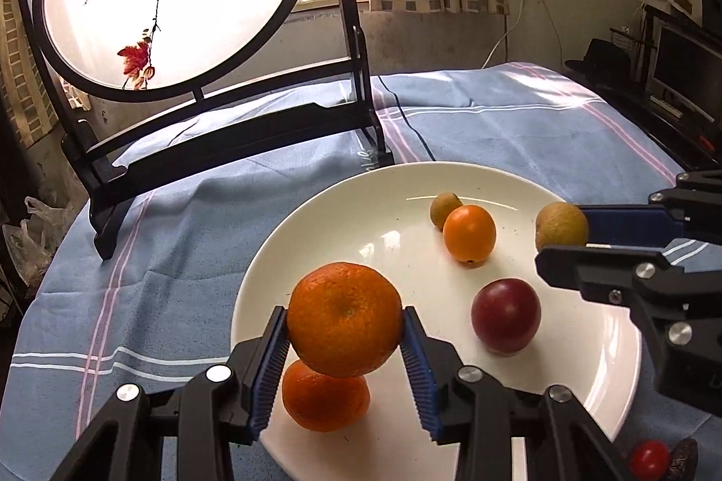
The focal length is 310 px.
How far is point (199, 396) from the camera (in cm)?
6.4
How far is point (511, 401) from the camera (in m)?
0.07
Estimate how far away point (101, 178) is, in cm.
29.5
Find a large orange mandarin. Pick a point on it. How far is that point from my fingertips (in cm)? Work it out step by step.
Where the fingertips would meet: at (342, 319), depth ≈ 13.1 cm
Large orange mandarin: at (343, 320), depth ≈ 10.1 cm
Ahead = object depth - fingertip depth = 10.1 - 13.1 = -3.0 cm
Right of the fingertips ≈ 0.0 cm
Down from the fingertips ≈ -0.7 cm
Distance = sqrt(ahead^2 + right^2 + down^2) = sqrt((-3.0)^2 + 0.0^2 + (-0.7)^2) = 3.1 cm
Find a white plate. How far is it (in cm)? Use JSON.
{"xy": [380, 471], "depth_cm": 12.2}
